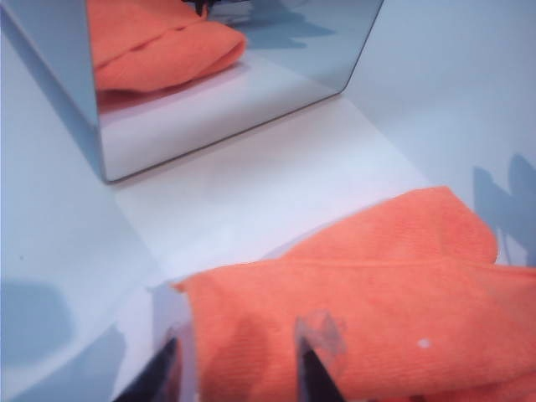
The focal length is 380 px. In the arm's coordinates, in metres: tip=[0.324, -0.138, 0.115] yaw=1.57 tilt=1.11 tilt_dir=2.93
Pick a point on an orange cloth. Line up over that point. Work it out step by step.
Orange cloth: at (152, 45)
Going straight down, the gripper lands at: (172, 389)
Offset right in the picture ≈ -0.039 m
Offset up in the picture ≈ 0.106 m
Picture right, in the arm's axes = (cos(yaw), sin(yaw)) = (cos(1.57), sin(1.57)) = (0.001, 1.000)
Picture up, in the arm's axes = (-sin(yaw), cos(yaw)) = (-1.000, 0.001)
Move = offset right * picture right + offset up * picture up = -0.039 * (0.001, 1.000) + 0.106 * (-1.000, 0.001) = (-0.106, -0.039) m
Goal = tip + move = (0.324, -0.138) + (-0.106, -0.039) = (0.218, -0.177) m
Distance to move = sqrt((-0.106)^2 + (-0.039)^2) = 0.113 m
Lined up before the move (within 0.02 m)? 0.113 >= 0.02, so no
